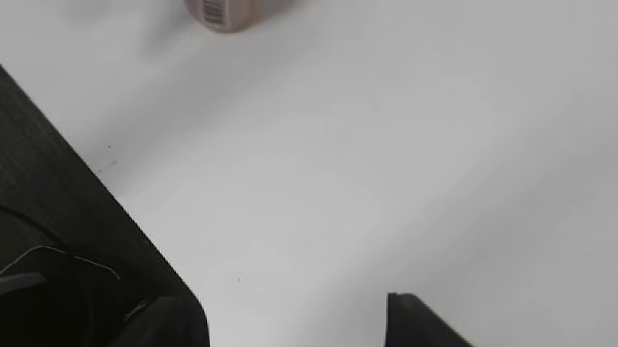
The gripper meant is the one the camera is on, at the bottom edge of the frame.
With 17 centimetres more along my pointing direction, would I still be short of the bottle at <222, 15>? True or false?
true

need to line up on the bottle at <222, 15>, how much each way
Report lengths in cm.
left by 4.7 centimetres / up by 5.9 centimetres

